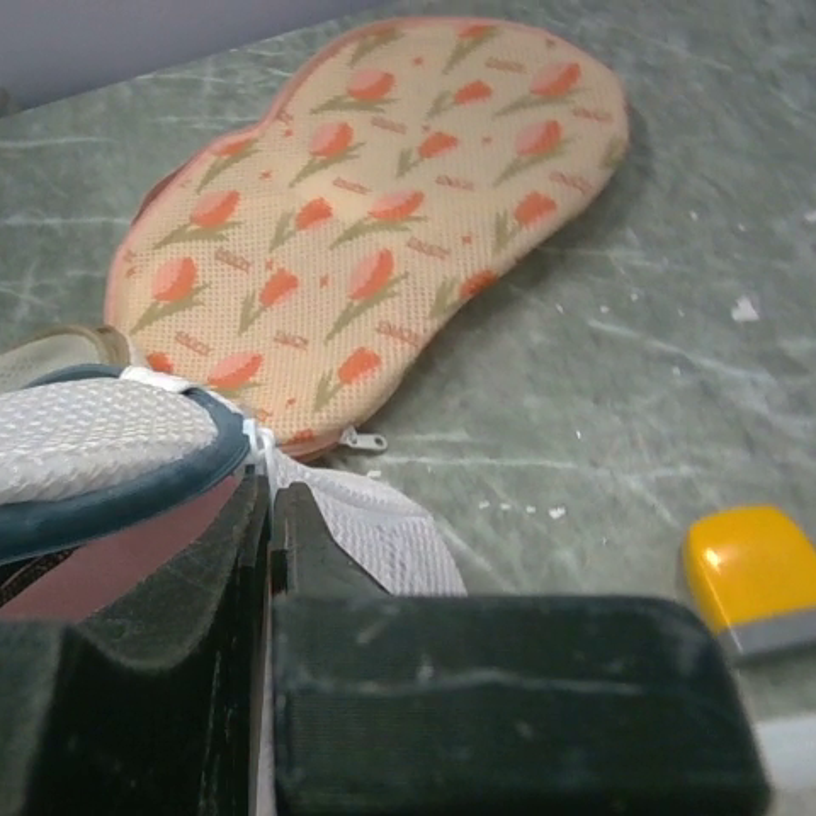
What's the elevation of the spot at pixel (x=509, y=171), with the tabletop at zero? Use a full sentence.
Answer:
The spot at pixel (x=509, y=171) is 33 millimetres above the tabletop.
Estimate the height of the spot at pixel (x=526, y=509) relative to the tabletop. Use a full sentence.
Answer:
The spot at pixel (x=526, y=509) is 0 millimetres above the tabletop.
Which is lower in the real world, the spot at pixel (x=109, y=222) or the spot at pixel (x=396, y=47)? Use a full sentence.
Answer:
Of the spot at pixel (x=109, y=222) and the spot at pixel (x=396, y=47), the spot at pixel (x=109, y=222) is lower.
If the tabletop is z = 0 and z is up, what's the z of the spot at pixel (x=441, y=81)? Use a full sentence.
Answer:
Measured up from the tabletop, the spot at pixel (x=441, y=81) is at 32 millimetres.
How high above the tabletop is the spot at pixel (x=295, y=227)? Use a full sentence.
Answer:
Relative to the tabletop, the height of the spot at pixel (x=295, y=227) is 31 millimetres.
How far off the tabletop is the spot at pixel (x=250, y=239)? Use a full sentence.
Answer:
The spot at pixel (x=250, y=239) is 28 millimetres above the tabletop.
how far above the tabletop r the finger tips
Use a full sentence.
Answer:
The fingertips are 179 millimetres off the tabletop.
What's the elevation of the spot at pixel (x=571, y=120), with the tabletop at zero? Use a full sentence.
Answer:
Relative to the tabletop, the height of the spot at pixel (x=571, y=120) is 32 millimetres.
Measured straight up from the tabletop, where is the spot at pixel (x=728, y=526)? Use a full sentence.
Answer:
Measured up from the tabletop, the spot at pixel (x=728, y=526) is at 20 millimetres.
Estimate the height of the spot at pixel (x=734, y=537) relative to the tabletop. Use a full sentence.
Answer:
The spot at pixel (x=734, y=537) is 20 millimetres above the tabletop.
